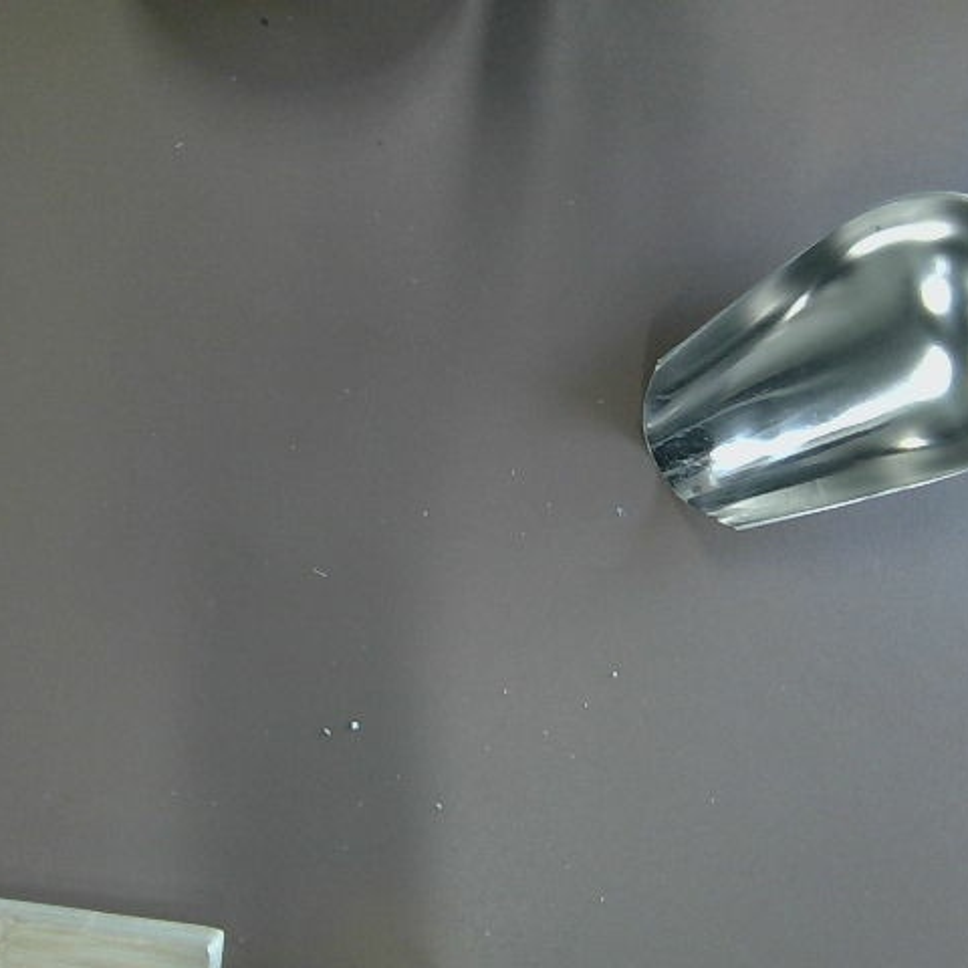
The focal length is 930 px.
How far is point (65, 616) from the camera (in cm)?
36.2
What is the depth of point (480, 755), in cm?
36.2
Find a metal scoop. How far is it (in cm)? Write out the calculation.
Pixel: (856, 364)
Edge pixels: (861, 216), (936, 480)
Size in pixels = sqrt((936 - 861)^2 + (480 - 216)^2) = 274 px
Real size ≈ 9.7 cm
Distance from the camera = focal length * real size / size in pixels = 930 * 9.7 / 274 = 32.9 cm
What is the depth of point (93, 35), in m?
0.363
